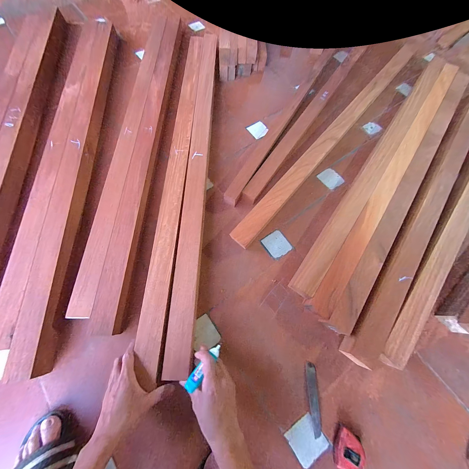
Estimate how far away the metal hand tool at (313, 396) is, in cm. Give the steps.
Edges: (309, 362), (317, 438)
Actual size parallel to the image plane: about 17.4 cm
Size in the image = sqrt((317 - 309)^2 + (438 - 362)^2) = 76 px
Focal length: about 200 px
Distance from the camera = focal length * actual size / size in the image = 200 * 17.4 / 76 = 45.8 cm
